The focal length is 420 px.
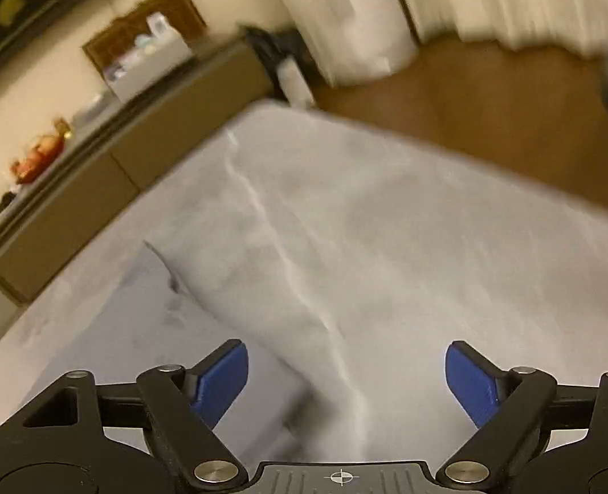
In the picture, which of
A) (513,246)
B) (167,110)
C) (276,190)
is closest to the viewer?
(513,246)

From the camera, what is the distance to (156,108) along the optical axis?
1239mm

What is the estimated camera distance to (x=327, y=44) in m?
1.511

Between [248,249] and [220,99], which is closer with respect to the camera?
[248,249]

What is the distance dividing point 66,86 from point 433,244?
1.642 meters

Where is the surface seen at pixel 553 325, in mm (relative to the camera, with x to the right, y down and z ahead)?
(111, 35, 164)

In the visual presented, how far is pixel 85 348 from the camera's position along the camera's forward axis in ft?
1.080

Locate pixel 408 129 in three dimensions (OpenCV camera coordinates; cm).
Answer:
(31.1, -36.0, 122.9)

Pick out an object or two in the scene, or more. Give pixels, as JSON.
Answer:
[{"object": "garment", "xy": [155, 326]}]

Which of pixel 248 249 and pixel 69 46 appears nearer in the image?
pixel 248 249

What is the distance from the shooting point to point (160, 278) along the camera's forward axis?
339 millimetres

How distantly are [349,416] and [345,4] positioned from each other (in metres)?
1.523

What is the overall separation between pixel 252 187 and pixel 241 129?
0.140m

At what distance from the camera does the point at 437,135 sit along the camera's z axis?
1.150m

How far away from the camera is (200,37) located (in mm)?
1531

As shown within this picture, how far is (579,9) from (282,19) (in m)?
1.218

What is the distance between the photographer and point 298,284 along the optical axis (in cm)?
27.4

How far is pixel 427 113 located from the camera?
1.253 metres
